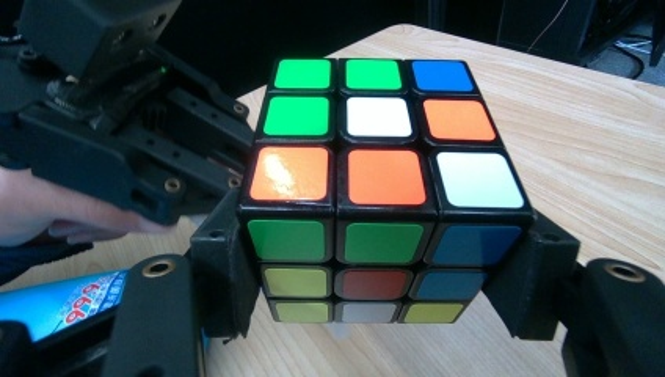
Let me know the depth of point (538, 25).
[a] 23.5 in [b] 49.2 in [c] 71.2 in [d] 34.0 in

b

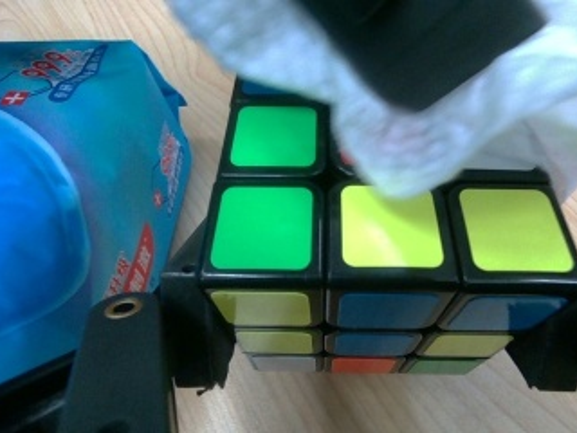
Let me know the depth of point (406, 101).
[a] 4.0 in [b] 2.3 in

b

